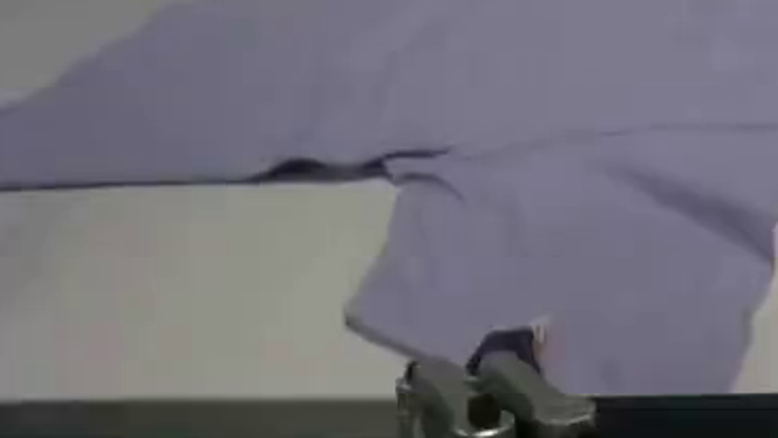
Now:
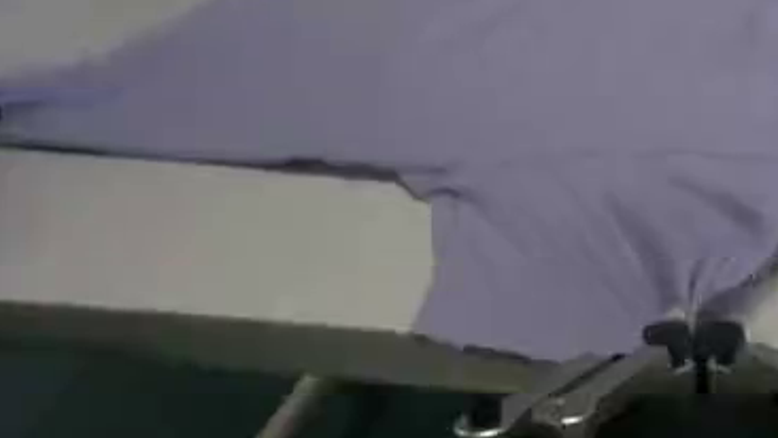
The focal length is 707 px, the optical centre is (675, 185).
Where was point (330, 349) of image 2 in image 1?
[265, 415]
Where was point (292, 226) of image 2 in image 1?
[217, 279]
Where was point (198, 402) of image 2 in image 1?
out of view
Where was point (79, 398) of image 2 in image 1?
out of view
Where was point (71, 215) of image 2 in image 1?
out of view
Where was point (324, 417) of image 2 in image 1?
out of view
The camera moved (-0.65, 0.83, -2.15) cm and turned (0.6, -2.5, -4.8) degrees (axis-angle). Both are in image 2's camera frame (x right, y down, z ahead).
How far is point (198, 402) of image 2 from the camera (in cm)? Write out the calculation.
Match in image 1: out of view, so can't triangulate
Estimated depth: about 112.8 cm
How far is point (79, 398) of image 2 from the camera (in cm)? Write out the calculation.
Match in image 1: out of view, so can't triangulate
Estimated depth: about 115.3 cm
